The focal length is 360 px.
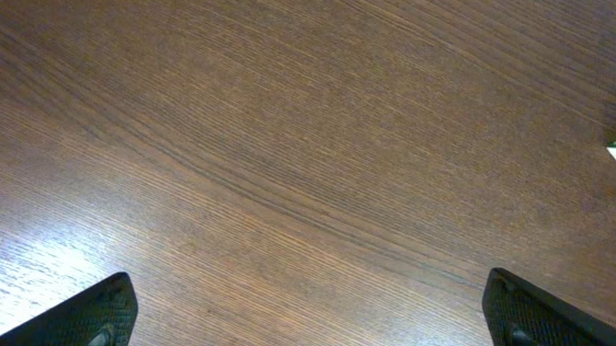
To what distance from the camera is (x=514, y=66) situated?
26.3 cm

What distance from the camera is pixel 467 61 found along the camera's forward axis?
26.4 cm

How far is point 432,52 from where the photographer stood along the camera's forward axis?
10.39 inches

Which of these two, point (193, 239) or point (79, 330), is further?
point (193, 239)

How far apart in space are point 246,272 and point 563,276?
0.249 meters

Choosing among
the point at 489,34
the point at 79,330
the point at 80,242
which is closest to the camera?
the point at 79,330

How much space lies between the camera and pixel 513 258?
0.275 m

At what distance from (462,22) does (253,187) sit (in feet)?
0.660

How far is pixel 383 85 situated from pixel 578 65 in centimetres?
14.8

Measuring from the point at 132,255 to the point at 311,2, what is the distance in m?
0.242

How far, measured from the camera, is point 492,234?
0.900ft

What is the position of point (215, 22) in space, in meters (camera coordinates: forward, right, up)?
(0.268, -0.070, 0.115)

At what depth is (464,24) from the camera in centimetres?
26.1

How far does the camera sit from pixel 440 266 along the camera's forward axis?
0.911 ft

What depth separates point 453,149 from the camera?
27.0cm

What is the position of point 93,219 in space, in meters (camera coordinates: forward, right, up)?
(0.284, -0.170, -0.037)

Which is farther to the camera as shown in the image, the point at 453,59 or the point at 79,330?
the point at 453,59

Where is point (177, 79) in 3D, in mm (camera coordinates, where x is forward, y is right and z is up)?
(272, -101, 72)

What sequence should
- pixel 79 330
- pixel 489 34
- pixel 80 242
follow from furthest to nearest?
pixel 80 242 → pixel 489 34 → pixel 79 330

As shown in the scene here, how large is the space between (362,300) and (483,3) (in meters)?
0.245

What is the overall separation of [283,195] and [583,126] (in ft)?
0.771

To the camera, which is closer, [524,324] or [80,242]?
[524,324]

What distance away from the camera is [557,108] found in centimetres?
26.4
